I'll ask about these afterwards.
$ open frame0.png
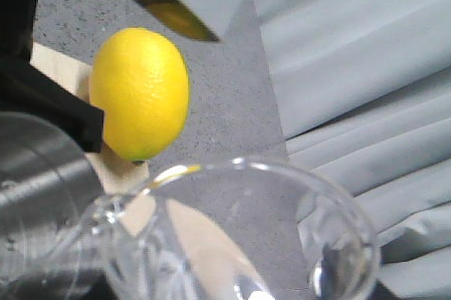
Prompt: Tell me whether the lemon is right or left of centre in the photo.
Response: left

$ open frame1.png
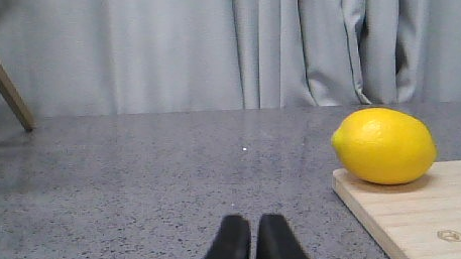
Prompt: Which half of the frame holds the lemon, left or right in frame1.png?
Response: right

